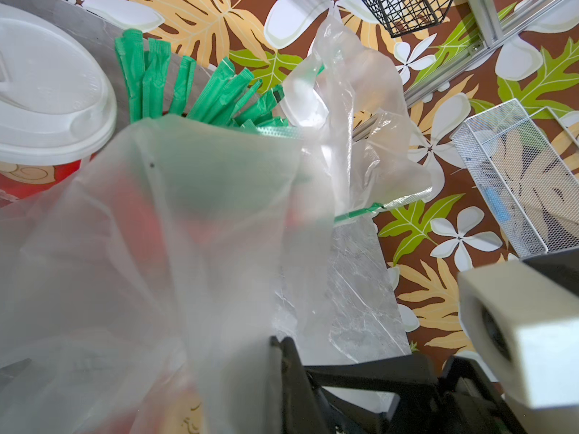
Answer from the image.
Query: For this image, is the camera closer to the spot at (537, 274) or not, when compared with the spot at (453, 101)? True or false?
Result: true
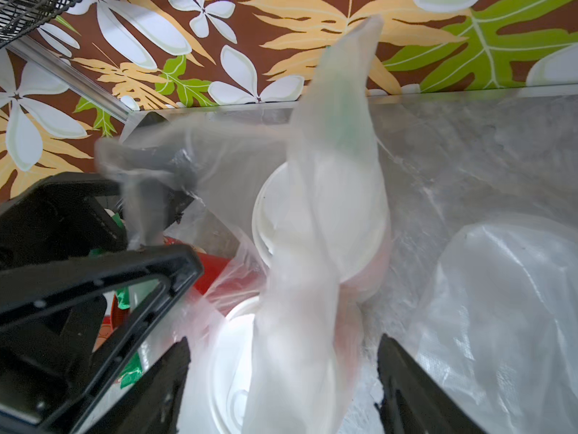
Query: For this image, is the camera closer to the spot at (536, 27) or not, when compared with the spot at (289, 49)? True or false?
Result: true
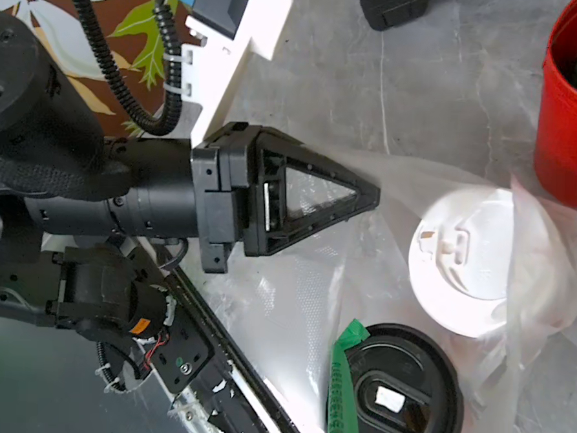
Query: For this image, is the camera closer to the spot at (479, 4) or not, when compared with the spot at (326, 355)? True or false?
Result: false
